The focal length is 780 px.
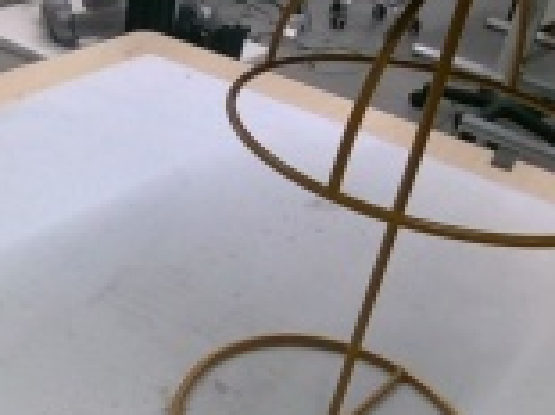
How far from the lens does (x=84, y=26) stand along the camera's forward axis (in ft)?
8.187

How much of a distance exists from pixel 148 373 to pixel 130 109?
349 millimetres

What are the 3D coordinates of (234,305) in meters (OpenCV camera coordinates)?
(-0.029, 0.061, 0.490)

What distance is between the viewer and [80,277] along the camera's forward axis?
482 mm

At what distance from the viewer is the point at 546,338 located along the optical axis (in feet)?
1.723

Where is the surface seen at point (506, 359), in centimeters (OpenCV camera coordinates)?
(13.6, 9.2, 49.8)

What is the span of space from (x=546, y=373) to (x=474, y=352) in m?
0.042

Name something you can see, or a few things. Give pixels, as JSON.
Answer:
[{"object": "stand", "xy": [442, 84]}]

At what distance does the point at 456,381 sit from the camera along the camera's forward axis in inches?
18.53

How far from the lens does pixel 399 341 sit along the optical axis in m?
0.490

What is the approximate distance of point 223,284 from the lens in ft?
1.664

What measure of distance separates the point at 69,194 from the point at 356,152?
27.5 cm

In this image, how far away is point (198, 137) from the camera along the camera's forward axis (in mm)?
683

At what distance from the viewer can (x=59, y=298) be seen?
460mm
